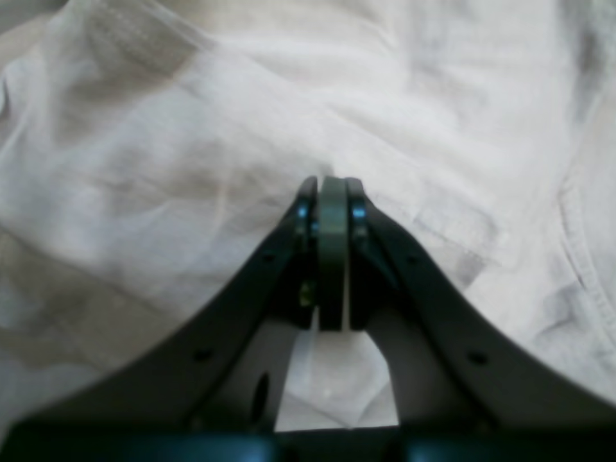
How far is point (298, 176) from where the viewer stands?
129 mm

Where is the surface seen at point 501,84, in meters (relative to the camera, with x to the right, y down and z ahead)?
(0.073, -0.056, 0.127)

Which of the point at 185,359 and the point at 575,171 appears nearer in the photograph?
the point at 185,359

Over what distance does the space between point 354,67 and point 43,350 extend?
6.23 inches

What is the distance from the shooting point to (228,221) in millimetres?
132

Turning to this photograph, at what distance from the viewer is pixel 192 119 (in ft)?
0.420

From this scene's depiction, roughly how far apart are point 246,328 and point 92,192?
0.310 feet

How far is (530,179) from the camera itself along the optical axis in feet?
0.430

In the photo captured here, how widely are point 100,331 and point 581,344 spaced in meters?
0.196

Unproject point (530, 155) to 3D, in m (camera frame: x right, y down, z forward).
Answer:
(0.087, -0.029, 0.130)

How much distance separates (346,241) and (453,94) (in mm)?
81

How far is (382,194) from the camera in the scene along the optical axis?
0.124m

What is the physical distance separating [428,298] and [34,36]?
6.12 inches

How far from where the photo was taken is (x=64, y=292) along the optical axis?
13.7cm

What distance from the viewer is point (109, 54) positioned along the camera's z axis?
121mm

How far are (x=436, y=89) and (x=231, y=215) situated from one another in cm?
8.9

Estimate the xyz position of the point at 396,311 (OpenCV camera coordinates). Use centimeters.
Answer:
(1.9, 1.7, 7.4)

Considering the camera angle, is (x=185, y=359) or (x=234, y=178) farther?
(x=234, y=178)

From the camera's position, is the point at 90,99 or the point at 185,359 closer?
the point at 185,359

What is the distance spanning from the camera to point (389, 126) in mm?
128

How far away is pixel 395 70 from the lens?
12.8cm
